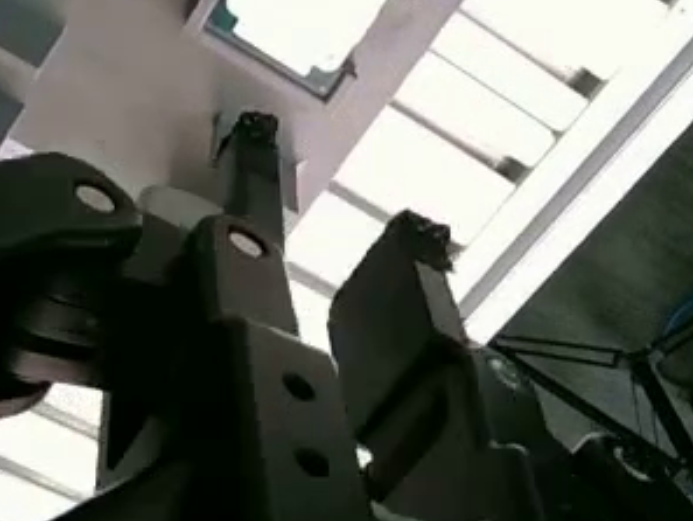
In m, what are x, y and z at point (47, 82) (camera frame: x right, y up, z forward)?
(-0.104, 0.062, 0.316)

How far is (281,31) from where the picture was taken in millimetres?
299

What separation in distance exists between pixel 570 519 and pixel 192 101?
25.5 cm

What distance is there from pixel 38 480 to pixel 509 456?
1.196 ft

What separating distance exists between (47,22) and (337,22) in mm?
97

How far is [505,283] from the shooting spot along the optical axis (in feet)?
1.248

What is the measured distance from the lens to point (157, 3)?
1.001ft

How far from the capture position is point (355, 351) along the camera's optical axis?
0.150 meters

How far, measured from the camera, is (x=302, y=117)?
32.9 centimetres

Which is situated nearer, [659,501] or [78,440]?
[659,501]

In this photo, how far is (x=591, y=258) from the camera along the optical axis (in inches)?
54.77

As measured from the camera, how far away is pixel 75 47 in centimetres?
31.0

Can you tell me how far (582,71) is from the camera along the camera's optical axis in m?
0.339

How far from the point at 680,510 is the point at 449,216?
0.827ft

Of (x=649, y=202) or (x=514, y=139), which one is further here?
(x=649, y=202)

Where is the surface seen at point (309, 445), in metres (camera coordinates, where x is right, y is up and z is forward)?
(-0.003, -0.017, 0.083)

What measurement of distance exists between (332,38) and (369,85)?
0.029m

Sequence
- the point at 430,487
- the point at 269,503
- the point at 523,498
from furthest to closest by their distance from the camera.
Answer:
the point at 430,487 → the point at 523,498 → the point at 269,503

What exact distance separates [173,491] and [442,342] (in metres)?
0.060

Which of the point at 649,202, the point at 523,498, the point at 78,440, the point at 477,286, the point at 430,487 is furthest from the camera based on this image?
the point at 649,202

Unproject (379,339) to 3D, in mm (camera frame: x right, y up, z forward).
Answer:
(5, -12, 144)

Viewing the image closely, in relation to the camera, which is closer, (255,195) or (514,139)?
(255,195)

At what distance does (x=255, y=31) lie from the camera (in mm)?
298
